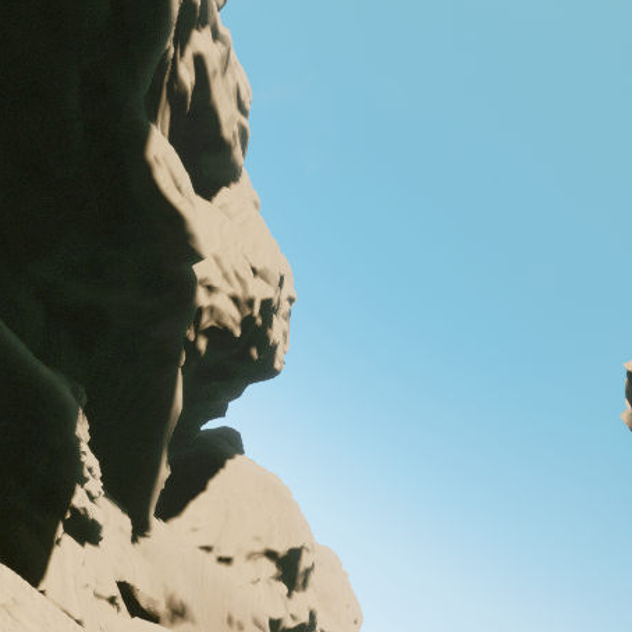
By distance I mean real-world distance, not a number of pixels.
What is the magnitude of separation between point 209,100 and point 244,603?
43508 mm

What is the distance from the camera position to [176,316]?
27897 mm

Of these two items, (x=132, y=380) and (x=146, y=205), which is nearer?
(x=146, y=205)

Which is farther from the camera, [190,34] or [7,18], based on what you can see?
[190,34]

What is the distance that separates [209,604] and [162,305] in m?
18.1

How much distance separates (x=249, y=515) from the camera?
130 feet

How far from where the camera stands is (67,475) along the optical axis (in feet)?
52.5

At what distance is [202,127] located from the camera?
4416cm

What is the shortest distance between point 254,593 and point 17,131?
112 feet

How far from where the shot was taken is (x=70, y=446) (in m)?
16.3

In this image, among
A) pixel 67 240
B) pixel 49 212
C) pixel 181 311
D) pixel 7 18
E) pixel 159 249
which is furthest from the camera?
pixel 181 311

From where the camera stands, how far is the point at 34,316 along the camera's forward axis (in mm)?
18617

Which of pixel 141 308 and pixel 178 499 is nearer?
pixel 141 308

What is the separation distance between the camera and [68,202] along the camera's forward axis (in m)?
18.0

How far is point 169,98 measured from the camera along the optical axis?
36.7 m

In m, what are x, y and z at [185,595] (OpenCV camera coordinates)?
(-6.78, 14.10, 22.53)

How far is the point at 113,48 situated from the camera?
1862 centimetres

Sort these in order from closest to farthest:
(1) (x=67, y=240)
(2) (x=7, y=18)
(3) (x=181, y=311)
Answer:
(2) (x=7, y=18), (1) (x=67, y=240), (3) (x=181, y=311)

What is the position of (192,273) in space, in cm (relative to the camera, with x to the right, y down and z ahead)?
(-805, -275, 2756)

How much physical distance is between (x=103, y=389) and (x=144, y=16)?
2041 centimetres

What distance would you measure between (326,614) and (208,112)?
190ft

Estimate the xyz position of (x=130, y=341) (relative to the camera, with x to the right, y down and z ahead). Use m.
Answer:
(-11.76, 1.57, 26.66)

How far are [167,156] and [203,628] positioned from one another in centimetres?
2585
